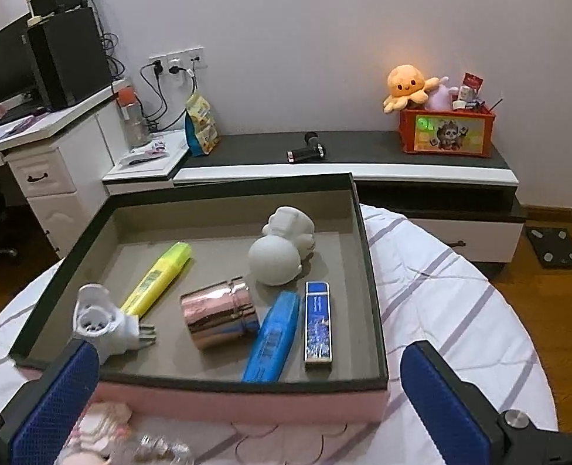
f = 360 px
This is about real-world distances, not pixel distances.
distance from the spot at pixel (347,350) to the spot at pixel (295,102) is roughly 123.8 centimeters
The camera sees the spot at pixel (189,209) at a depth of 39.3 centimeters.
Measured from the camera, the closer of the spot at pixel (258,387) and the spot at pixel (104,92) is the spot at pixel (258,387).
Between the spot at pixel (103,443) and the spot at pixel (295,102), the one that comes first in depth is the spot at pixel (103,443).
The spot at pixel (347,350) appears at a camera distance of 26.2 centimeters.
